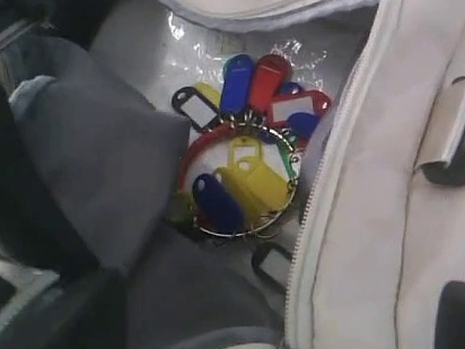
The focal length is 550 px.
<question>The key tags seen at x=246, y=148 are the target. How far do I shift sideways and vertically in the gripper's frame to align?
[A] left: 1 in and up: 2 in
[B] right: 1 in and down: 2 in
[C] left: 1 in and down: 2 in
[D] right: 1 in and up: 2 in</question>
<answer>[C] left: 1 in and down: 2 in</answer>
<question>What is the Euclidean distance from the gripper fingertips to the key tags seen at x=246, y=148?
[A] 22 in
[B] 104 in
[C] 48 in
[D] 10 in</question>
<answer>[D] 10 in</answer>
